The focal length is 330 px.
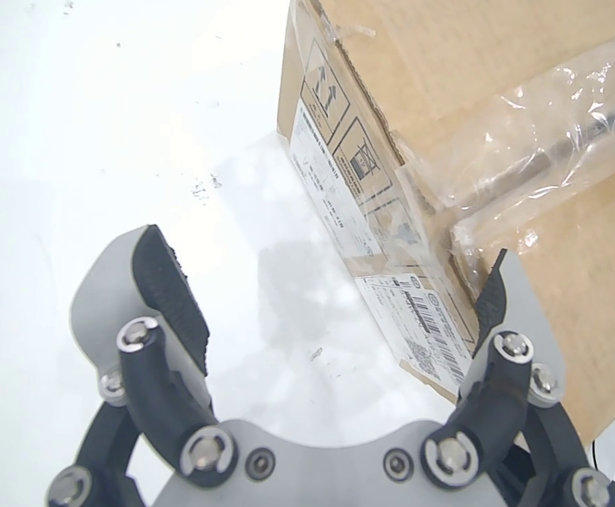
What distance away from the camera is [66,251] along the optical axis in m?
0.256

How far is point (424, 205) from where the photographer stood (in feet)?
0.410

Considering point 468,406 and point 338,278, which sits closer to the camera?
point 468,406

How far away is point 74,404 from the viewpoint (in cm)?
25.2

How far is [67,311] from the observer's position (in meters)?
0.254

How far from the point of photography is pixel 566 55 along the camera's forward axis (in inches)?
5.49

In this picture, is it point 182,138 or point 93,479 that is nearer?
point 93,479

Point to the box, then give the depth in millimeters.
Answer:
[521,79], 134 millimeters

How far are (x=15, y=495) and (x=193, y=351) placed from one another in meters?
0.280

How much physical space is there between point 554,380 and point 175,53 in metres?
0.334

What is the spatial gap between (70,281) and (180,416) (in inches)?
9.50

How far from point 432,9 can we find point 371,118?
58 millimetres

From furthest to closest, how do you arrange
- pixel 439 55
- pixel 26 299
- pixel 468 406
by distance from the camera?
pixel 26 299 → pixel 439 55 → pixel 468 406

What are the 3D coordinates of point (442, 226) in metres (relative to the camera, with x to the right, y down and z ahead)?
(0.055, -0.011, 0.127)

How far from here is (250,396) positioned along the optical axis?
27.1cm

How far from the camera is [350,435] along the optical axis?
0.281 m

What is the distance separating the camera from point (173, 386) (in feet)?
0.252

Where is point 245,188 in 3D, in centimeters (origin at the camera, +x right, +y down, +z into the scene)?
(-5.2, -5.6, 27.7)
